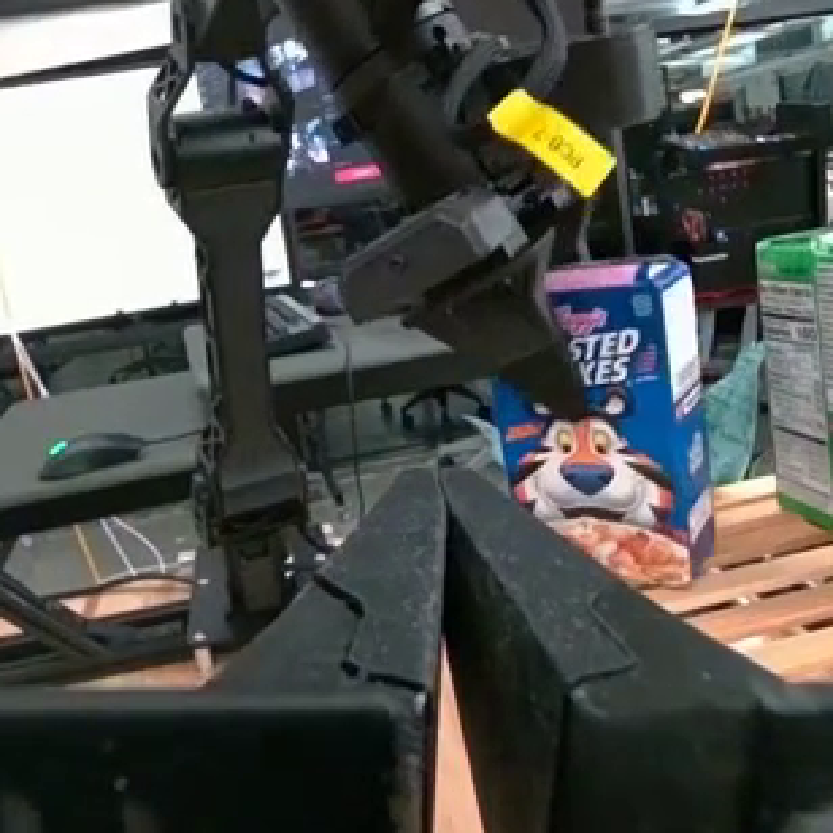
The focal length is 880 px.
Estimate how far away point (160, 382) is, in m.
1.544
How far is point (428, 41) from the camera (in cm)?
32.2
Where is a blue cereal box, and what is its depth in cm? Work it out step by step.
Pixel: (607, 471)
Edge pixels: (502, 434), (702, 418)
Apparent span = sqrt((702 - 502)^2 + (434 - 418)^2) = 201 px
Physical span ≈ 8.0 cm
Depth = focal length * physical span / apparent span = 880 * 8.0 / 201 = 35.0 cm
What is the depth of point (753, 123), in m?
2.563
